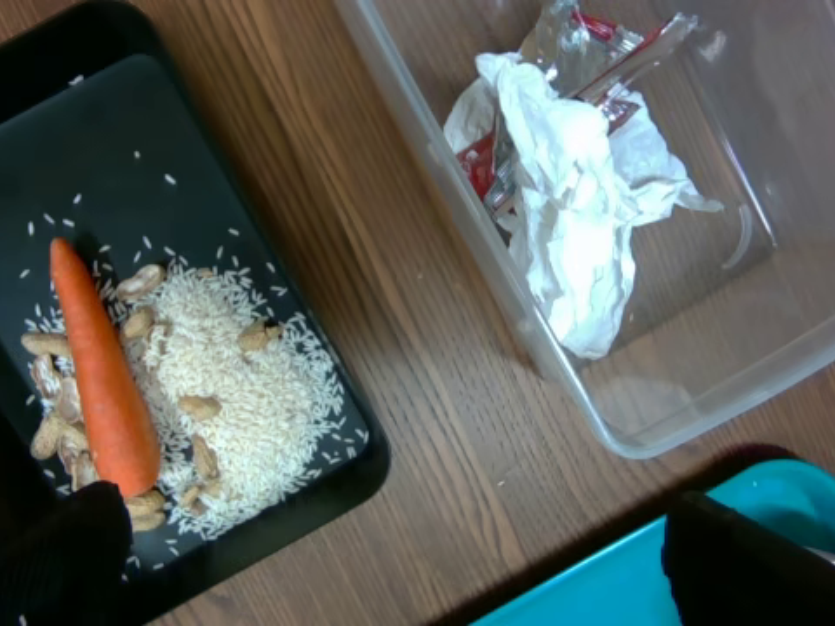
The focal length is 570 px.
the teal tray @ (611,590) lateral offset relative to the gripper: 13 centimetres to the right
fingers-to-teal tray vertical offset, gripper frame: 22 centimetres down
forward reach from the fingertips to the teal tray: 16 centimetres
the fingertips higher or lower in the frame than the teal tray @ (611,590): higher
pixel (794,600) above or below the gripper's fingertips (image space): below
